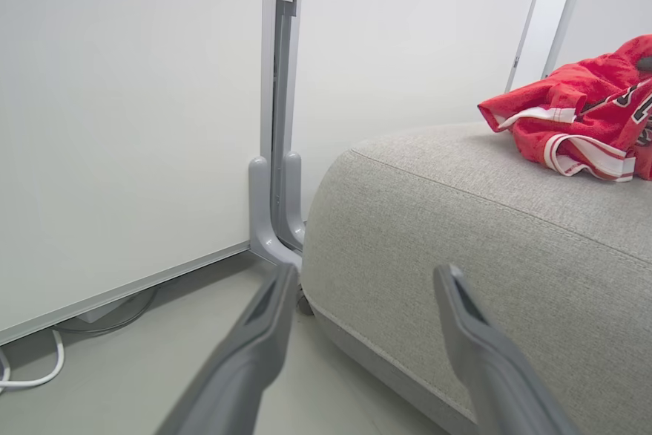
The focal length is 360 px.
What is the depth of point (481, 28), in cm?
103.0
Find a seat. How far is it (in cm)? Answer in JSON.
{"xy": [571, 305], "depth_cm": 28.3}
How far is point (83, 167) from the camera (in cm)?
43.0
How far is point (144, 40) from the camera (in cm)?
42.7
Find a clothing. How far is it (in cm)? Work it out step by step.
Position in the image: (593, 118)
Edges: (586, 59), (632, 178)
Size in pixels = √((632 − 586)² + (178 − 59)²) = 128 px
Physical size ≈ 12.8 cm
Depth = focal length × physical size ÷ size in pixels = 360 × 12.8 ÷ 128 = 36.0 cm
